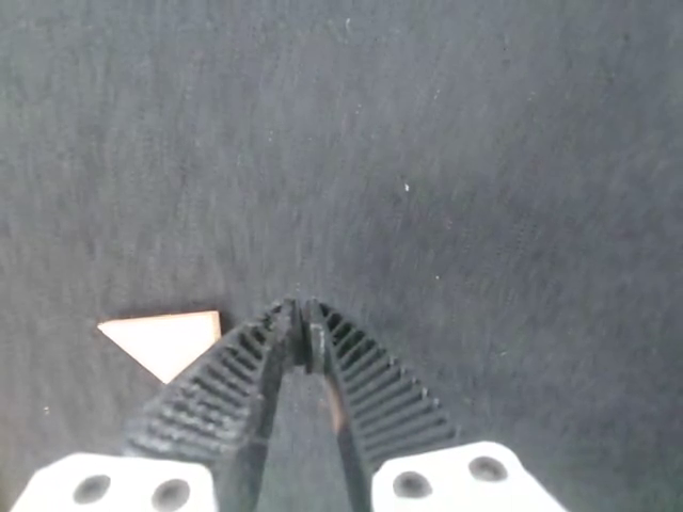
what depth is the spot at (125,462) at
[a] 7.5 centimetres
[b] 14.0 centimetres
[c] 4.1 centimetres
[d] 2.2 centimetres
=> [a]
How far is the spot at (301,277) from where the picture was taken?
[a] 7.2 centimetres
[b] 3.5 centimetres
[c] 14.9 centimetres
=> [c]
How far from the camera would you say the spot at (485,166) is?
[a] 14.7 centimetres
[b] 6.9 centimetres
[c] 3.3 centimetres
[d] 1.5 centimetres
=> [a]
